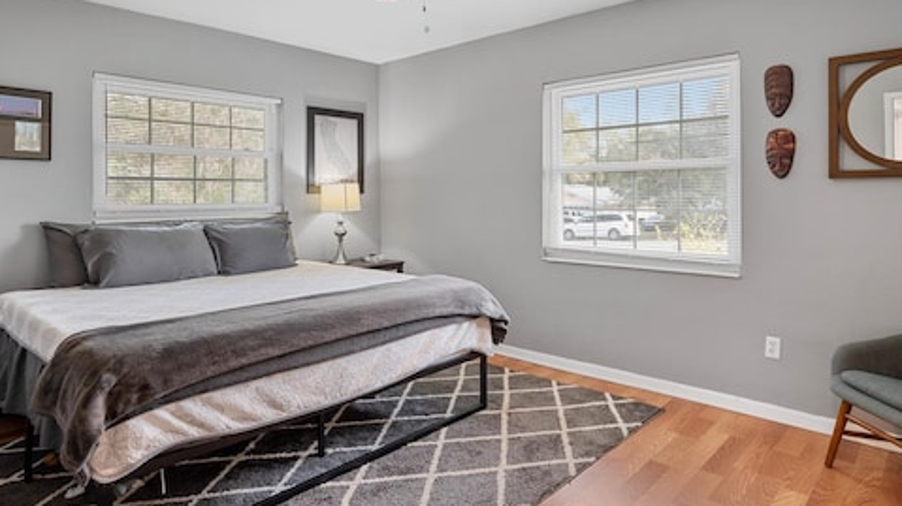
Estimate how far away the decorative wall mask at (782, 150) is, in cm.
295.3
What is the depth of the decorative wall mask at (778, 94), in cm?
294.9
